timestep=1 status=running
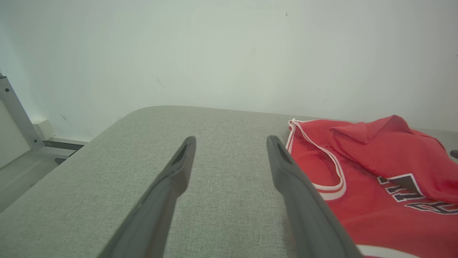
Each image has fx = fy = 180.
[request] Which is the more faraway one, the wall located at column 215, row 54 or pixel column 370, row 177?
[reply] the wall located at column 215, row 54
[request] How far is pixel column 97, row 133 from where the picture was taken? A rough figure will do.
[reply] 29 inches
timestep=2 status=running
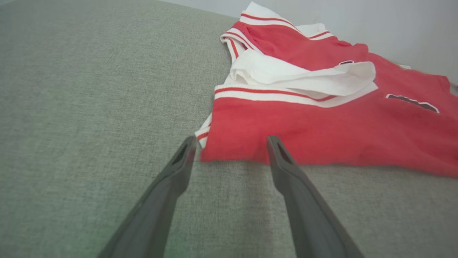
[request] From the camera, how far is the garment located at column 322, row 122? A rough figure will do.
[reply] 5 inches
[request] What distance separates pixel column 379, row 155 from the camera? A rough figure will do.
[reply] 5 inches
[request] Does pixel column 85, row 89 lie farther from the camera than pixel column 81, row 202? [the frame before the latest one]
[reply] yes
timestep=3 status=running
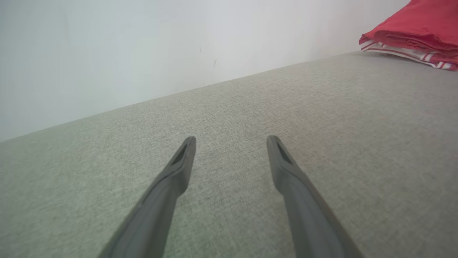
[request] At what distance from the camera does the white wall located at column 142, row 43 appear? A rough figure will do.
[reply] 14 inches
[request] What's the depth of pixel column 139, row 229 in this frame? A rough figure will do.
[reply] 2 inches
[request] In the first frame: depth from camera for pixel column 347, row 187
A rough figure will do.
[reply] 9 inches
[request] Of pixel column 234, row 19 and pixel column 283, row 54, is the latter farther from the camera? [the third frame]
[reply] yes
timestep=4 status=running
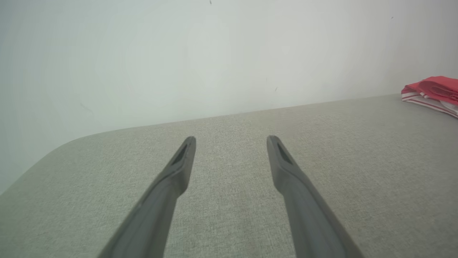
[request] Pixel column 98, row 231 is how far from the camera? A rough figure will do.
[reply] 7 inches
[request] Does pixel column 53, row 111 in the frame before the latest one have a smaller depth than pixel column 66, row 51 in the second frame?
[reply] no
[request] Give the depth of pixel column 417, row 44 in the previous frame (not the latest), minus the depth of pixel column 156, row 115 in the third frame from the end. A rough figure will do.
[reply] 7 inches
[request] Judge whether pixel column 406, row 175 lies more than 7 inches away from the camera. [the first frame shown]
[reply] yes
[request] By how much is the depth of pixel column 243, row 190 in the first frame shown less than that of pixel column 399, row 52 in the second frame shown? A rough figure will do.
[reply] 12 inches
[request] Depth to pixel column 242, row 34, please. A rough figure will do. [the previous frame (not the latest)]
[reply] 18 inches
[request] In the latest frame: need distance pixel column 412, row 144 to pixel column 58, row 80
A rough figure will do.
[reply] 31 inches
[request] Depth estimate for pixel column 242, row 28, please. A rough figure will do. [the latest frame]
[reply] 18 inches
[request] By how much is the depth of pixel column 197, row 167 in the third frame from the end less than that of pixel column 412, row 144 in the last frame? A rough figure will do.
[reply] 6 inches
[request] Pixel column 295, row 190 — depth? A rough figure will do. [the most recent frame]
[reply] 3 inches
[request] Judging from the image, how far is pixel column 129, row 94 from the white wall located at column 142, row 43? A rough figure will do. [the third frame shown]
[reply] 5 inches
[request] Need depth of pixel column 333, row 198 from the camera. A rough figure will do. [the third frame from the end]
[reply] 5 inches
